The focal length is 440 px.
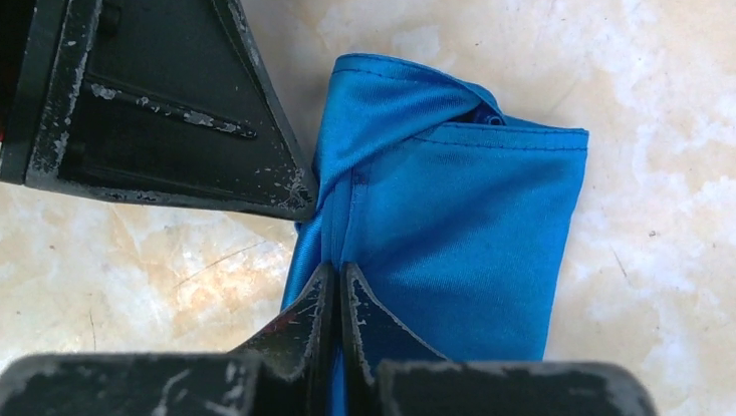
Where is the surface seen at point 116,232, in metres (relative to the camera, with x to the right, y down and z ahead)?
(-0.095, 0.009, 0.160)

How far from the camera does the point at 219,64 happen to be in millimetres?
107

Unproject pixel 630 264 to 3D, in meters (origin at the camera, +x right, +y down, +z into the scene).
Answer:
(0.094, 0.020, 0.158)

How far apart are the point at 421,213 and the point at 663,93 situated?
0.098 metres

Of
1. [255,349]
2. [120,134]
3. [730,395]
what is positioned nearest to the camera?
[255,349]

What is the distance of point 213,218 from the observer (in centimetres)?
16.0

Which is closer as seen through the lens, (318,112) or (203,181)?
(203,181)

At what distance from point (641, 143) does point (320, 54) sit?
12.0cm

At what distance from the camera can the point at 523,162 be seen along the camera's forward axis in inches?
5.97

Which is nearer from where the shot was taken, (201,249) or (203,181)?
(203,181)

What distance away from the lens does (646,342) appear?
15.8 cm

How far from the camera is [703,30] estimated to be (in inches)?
6.26

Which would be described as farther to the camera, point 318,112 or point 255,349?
point 318,112

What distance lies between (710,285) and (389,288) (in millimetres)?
115

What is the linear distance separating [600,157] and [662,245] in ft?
0.125

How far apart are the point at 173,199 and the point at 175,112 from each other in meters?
0.022

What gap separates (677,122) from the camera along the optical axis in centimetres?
15.9

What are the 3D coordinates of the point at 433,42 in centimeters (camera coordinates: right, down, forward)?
(2.4, -6.0, 16.0)

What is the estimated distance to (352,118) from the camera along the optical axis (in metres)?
0.146

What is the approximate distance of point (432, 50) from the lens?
159mm

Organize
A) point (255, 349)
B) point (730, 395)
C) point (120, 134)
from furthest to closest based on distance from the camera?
point (730, 395), point (120, 134), point (255, 349)

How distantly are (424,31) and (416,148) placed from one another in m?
0.045

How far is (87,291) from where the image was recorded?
0.524 ft
